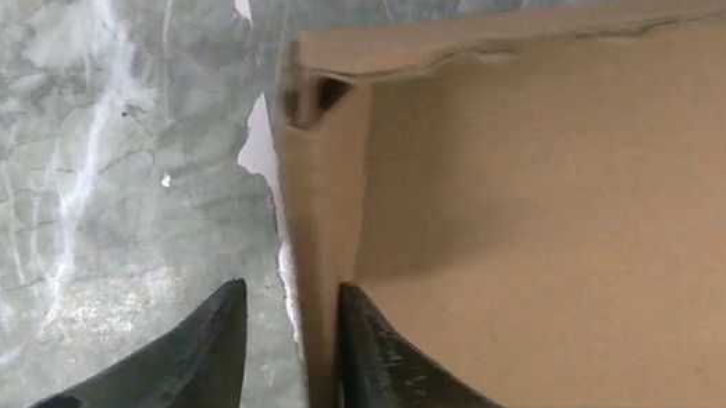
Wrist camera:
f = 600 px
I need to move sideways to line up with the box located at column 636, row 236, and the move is 0.096 meters right.
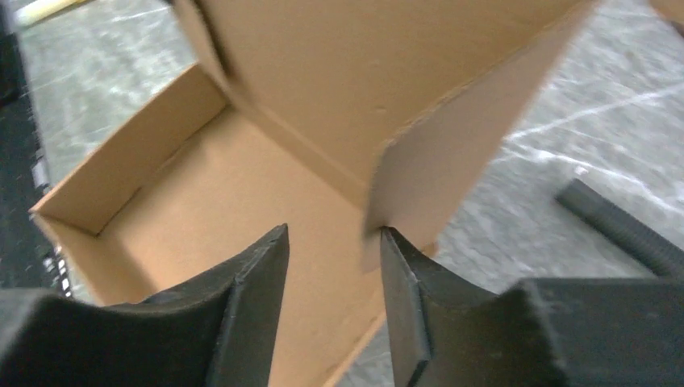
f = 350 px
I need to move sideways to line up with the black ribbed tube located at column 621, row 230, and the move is 0.215 meters right.
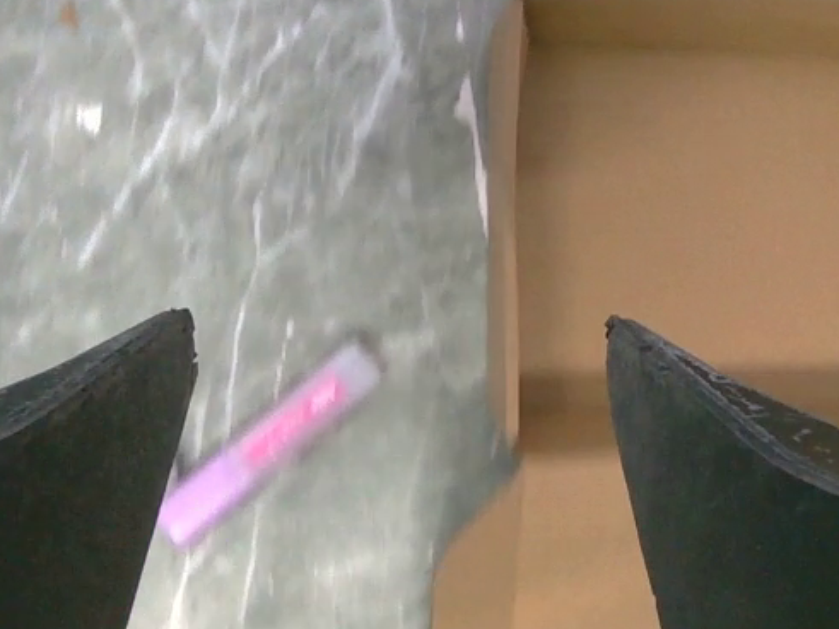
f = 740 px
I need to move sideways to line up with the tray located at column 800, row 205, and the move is 0.192 meters right.
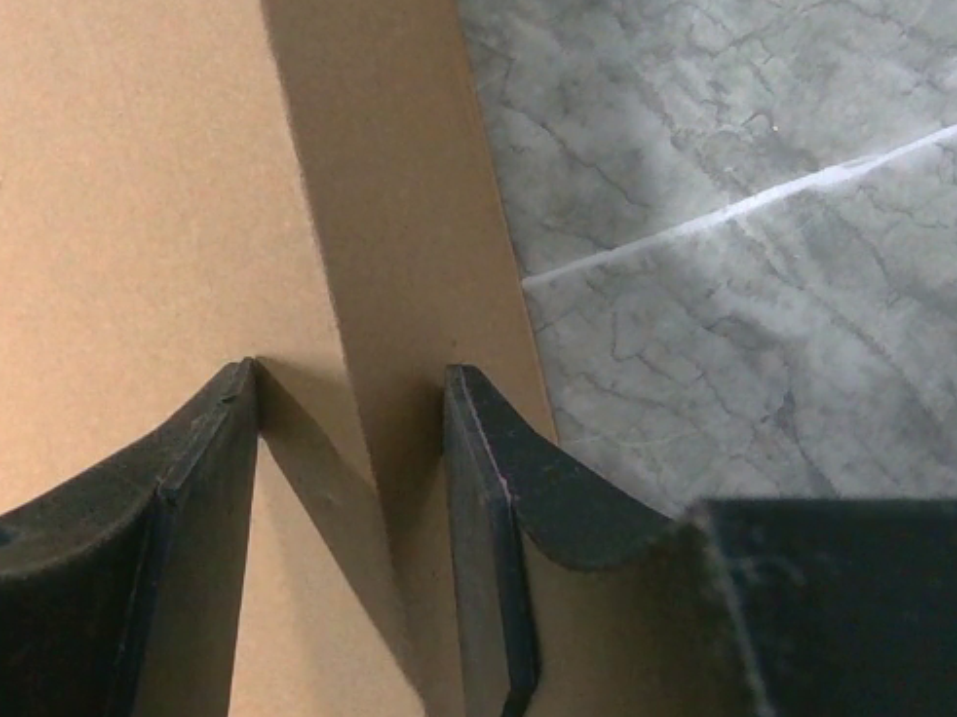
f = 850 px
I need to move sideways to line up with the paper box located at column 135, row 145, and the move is 0.041 meters left.
